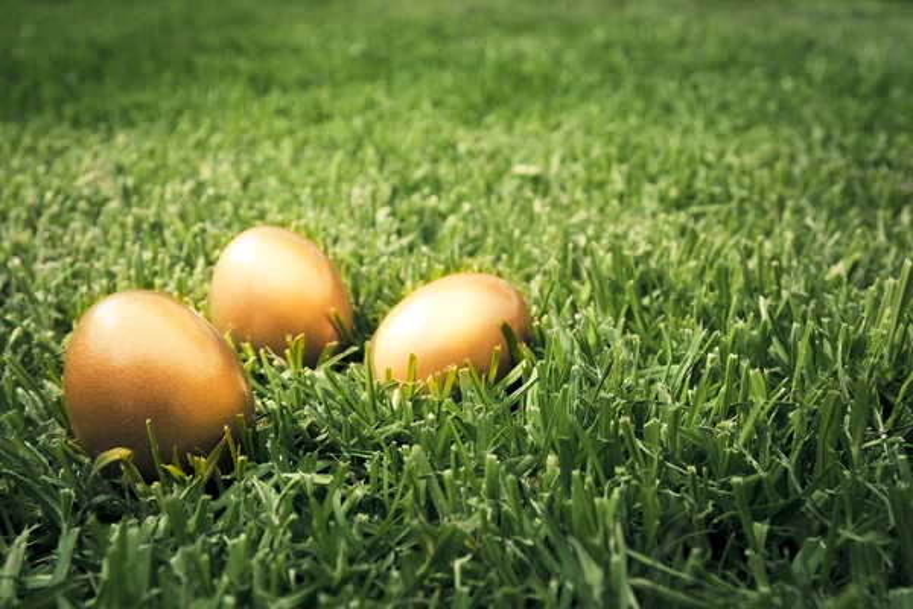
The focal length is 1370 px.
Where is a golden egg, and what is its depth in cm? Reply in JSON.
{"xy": [151, 379], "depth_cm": 33.7}
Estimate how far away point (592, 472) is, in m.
0.34
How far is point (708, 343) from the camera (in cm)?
38.5
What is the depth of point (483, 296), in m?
0.38
